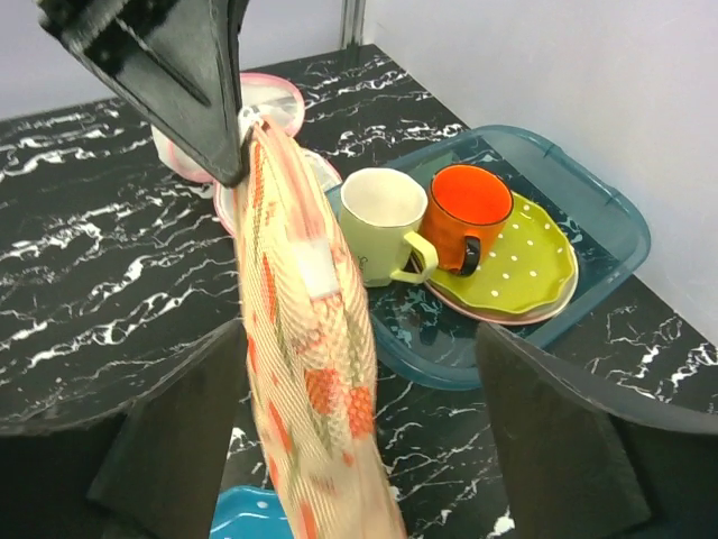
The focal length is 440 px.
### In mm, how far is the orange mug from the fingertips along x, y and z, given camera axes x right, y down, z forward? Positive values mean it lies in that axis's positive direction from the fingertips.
(110, -86, 298)

